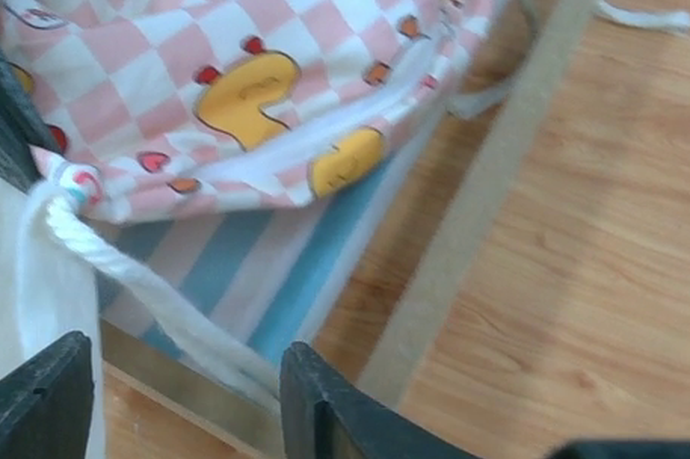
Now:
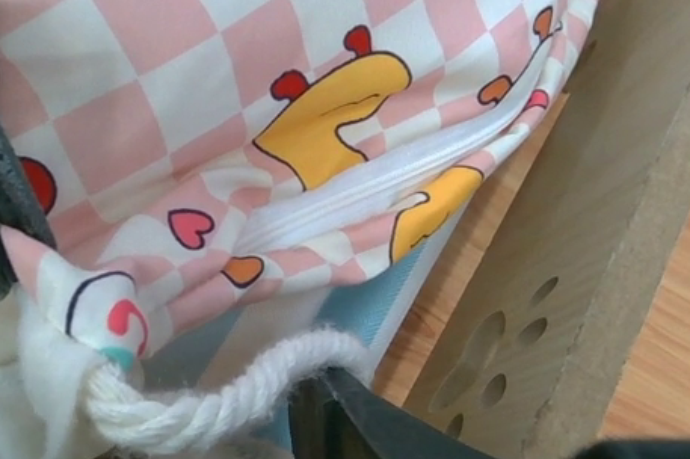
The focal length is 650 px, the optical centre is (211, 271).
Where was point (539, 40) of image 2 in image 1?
[409, 39]
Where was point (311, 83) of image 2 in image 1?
[223, 73]
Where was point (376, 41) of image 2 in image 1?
[267, 45]
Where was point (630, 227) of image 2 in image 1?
[479, 147]
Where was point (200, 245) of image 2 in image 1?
[157, 170]
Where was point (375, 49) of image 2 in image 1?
[266, 49]
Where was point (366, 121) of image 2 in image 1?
[283, 102]
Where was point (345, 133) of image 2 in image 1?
[267, 111]
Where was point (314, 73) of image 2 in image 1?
[224, 67]
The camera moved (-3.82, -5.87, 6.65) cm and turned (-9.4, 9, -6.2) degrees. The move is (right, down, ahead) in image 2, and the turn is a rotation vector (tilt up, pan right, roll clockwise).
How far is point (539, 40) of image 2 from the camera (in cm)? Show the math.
In image 1: (409, 39)
Lens distortion: small
With the camera's turn undone = (409, 39) rotated by (9.4, -9, 6.2) degrees = (342, -59)
Parallax in x = 342 - 539 = -197 px
Pixels from centre = 342 - 211 = 131 px
Depth = (focal length * move right - pixels from centre * move ahead) / parallax = (650 * (-3.82) - 131 * 6.65) / (-197) = (-2483 - 871.15) / (-197) = -3354.15 / (-197) = 17.0 cm
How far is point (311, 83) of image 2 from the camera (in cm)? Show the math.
In image 1: (223, 73)
Lens distortion: small
With the camera's turn undone = (223, 73) rotated by (9.4, -9, 6.2) degrees = (147, -56)
Parallax in x = 147 - 311 = -164 px
Pixels from centre = 147 - 211 = -64 px
Depth = (focal length * move right - pixels from centre * move ahead) / parallax = (650 * (-3.82) - (-64) * 6.65) / (-164) = (-2483 - (-425.6)) / (-164) = -2057.4 / (-164) = 12.5 cm
